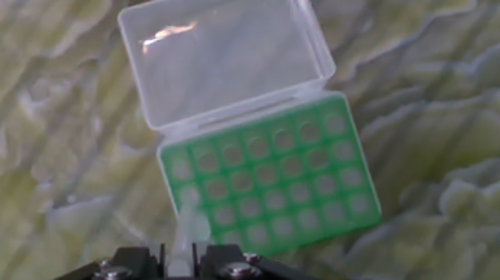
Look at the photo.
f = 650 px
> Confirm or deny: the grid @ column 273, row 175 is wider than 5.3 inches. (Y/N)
N.
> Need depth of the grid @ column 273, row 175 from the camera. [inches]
15.9
